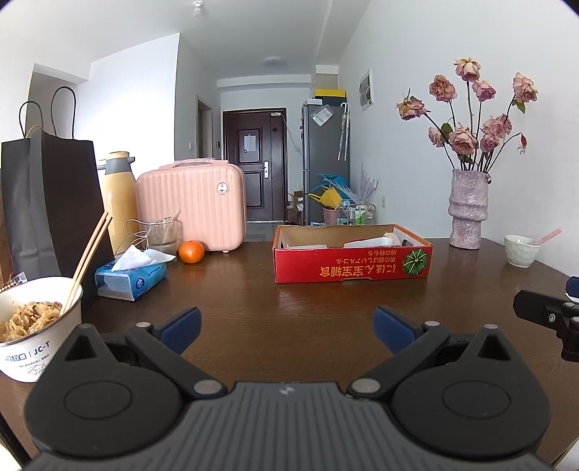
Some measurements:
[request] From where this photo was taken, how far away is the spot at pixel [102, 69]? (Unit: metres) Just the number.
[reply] 2.31
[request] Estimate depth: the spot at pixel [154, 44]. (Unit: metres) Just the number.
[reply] 2.28
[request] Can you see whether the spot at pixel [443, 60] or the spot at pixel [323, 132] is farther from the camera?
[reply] spot at pixel [323, 132]
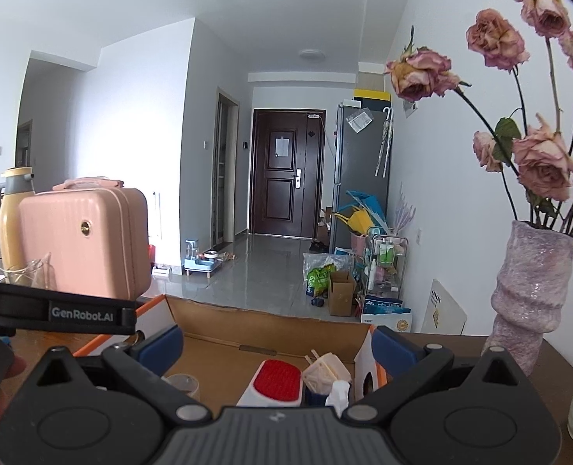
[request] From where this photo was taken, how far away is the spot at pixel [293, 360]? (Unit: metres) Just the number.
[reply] 0.40
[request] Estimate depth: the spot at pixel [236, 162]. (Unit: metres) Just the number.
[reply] 4.05
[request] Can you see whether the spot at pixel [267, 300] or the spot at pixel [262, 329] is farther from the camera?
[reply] spot at pixel [267, 300]
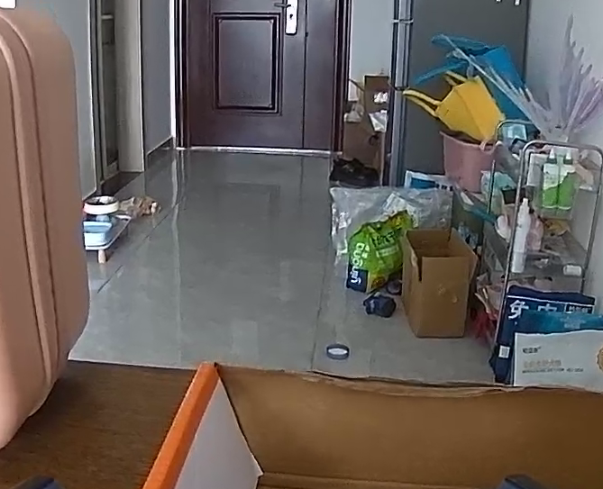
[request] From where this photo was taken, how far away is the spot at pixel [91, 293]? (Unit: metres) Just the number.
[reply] 2.42
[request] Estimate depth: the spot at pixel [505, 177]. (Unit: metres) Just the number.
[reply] 2.01
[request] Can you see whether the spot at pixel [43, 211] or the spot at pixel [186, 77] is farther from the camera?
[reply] spot at pixel [186, 77]
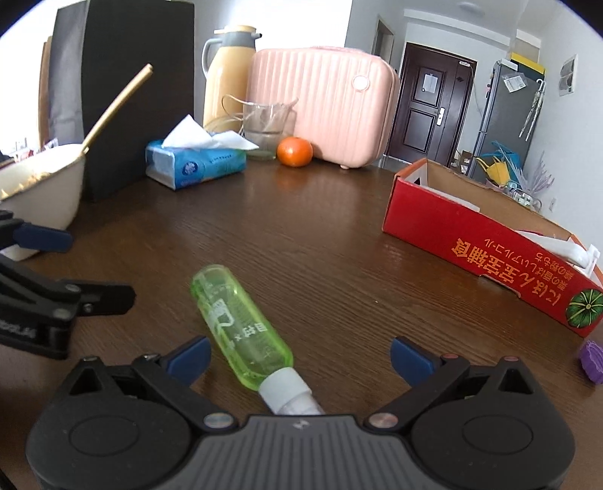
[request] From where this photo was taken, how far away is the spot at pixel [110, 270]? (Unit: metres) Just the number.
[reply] 0.21
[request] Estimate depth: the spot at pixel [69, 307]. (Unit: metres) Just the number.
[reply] 0.09
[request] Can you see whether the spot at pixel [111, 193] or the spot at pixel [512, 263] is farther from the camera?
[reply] spot at pixel [111, 193]
